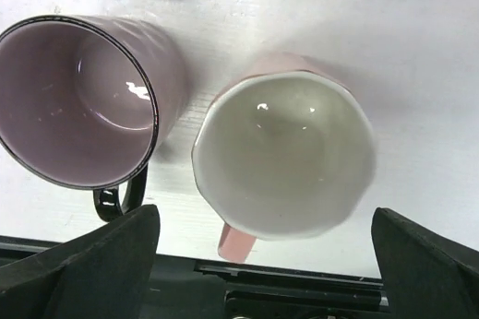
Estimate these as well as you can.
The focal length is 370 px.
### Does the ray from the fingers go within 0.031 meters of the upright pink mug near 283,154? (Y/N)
N

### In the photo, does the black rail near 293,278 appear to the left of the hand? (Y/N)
N

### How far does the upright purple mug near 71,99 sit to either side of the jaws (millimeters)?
133 millimeters to the left

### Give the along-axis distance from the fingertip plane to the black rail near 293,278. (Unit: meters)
0.056 meters

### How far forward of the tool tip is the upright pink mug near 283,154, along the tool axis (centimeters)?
9.7 centimeters

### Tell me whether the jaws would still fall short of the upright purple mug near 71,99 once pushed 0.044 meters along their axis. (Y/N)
Y

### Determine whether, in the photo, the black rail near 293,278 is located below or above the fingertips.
below

